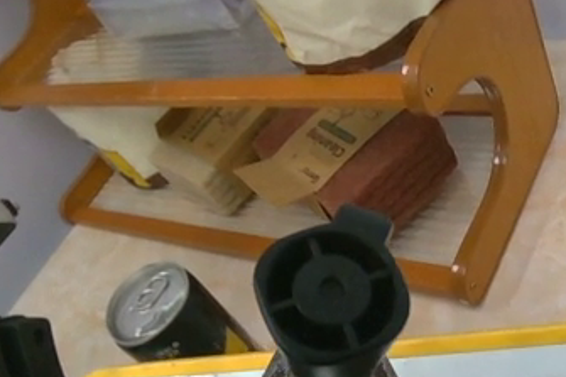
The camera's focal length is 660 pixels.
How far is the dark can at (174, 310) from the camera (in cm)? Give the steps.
True size: about 6.4 cm
Edge pixels: (106, 317), (222, 306)
Size in pixels = sqrt((222 - 106)^2 + (317 - 306)^2) = 117 px
Distance from the camera = focal length * true size / size in pixels = 660 * 6.4 / 117 = 36.1 cm
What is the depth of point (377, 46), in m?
0.374
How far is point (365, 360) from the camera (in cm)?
7.8
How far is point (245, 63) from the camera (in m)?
0.469
